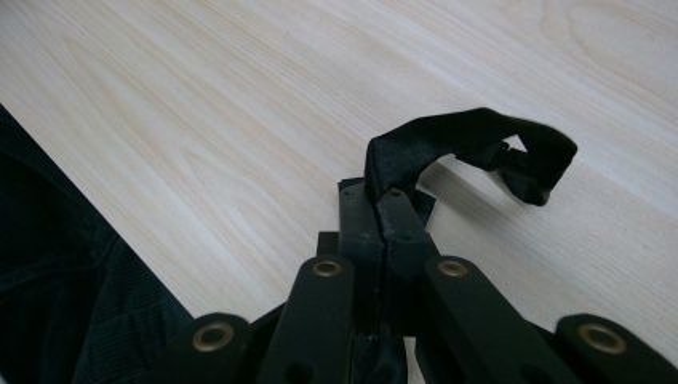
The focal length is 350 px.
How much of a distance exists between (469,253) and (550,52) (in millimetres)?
114

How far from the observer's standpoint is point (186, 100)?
22.0 cm

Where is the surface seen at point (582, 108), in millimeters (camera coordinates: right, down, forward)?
(121, -41, 171)

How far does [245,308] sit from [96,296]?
14.2 centimetres

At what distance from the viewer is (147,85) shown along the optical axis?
0.752ft

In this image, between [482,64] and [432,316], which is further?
[482,64]

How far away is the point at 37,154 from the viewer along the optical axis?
26.2cm

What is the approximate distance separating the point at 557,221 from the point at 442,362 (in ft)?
0.425

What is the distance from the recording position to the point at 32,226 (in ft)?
0.858

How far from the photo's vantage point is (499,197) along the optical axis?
170 mm

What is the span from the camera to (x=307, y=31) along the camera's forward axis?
8.38 inches

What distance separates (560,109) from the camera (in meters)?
0.173

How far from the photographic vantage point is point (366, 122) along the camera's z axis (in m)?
0.192

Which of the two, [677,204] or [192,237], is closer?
[677,204]

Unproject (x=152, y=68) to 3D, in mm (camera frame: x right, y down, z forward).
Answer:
(-125, -83, 232)

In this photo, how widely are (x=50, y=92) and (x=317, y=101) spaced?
201 millimetres

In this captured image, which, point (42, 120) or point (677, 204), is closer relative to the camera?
point (677, 204)
